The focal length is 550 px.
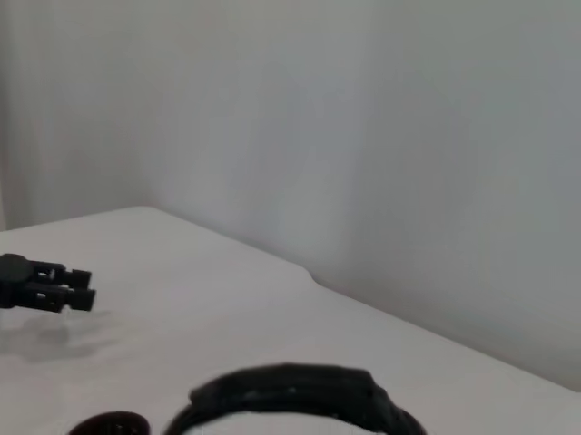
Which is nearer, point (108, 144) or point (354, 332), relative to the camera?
point (354, 332)

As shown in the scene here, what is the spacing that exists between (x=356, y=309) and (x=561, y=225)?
22.3 centimetres

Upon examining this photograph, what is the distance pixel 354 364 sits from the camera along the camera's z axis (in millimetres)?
485

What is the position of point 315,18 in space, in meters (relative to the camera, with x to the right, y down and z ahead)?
(0.021, -0.222, 0.612)

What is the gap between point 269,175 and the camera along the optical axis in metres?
0.720

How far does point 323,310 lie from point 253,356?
11.7 cm

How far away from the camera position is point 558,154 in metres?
0.457

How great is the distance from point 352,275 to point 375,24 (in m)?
0.277

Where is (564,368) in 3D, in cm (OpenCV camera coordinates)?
(23.5, 13.2, 48.8)

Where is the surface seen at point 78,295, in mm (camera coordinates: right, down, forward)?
(-196, 69, 497)

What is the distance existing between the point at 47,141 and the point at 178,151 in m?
0.506

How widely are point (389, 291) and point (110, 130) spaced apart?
2.086ft

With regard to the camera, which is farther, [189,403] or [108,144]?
[108,144]

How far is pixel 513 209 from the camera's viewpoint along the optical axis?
0.494m

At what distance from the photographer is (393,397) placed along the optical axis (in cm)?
44.2

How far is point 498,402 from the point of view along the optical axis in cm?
43.8

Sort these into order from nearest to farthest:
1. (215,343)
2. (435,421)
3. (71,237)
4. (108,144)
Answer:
(435,421), (215,343), (71,237), (108,144)

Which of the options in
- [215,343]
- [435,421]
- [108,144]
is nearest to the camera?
[435,421]

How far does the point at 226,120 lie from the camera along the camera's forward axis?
0.762 m

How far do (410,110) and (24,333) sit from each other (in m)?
0.432

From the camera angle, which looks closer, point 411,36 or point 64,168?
point 411,36

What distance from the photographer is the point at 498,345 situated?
0.528m

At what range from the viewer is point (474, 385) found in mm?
460
